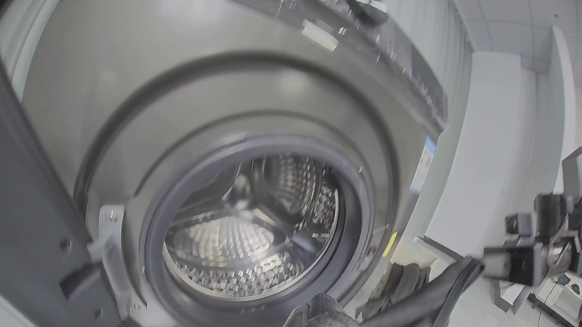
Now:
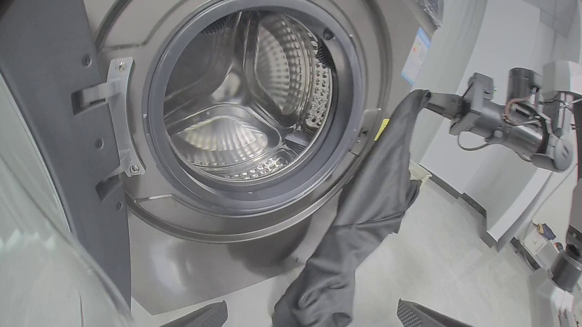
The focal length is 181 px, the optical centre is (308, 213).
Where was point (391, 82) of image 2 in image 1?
[399, 201]
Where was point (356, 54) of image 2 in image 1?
[365, 183]
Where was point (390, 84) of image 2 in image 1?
[398, 203]
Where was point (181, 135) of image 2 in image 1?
[186, 232]
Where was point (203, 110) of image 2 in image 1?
[210, 212]
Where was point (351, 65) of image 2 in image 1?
[360, 197]
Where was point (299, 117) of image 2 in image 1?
[305, 216]
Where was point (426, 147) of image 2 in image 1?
[429, 217]
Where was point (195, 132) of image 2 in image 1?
[200, 230]
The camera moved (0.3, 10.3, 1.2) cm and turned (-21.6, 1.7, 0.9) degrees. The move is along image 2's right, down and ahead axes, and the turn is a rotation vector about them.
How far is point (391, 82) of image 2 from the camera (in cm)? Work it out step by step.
Match in image 1: (399, 201)
Lens distortion: too large to triangulate
Estimated depth ≈ 28.0 cm
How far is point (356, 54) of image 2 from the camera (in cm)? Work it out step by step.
Match in image 1: (365, 183)
Lens distortion: too large to triangulate
Estimated depth ≈ 21.2 cm
